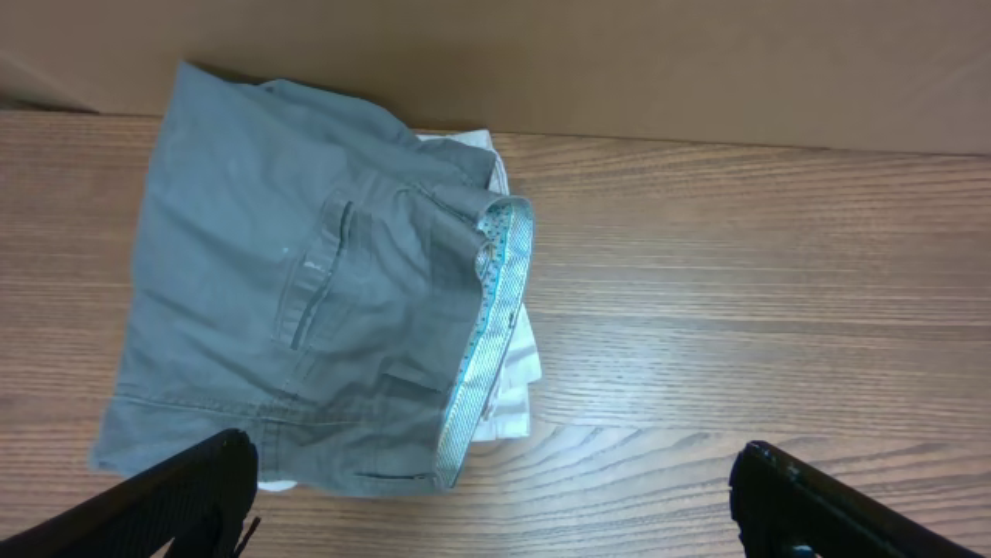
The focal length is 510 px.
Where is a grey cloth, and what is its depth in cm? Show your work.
Pixel: (332, 262)
Endpoints: (286, 478), (362, 101)
Apparent size = √((362 - 286)² + (478 - 101)²) = 385 px
Physical size ≈ 25.8 cm
Distance from the camera = focal length · physical size / apparent size = 510 · 25.8 / 385 = 34.2 cm
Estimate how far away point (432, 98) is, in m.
0.401
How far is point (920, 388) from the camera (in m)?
0.409
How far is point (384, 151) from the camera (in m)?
0.346
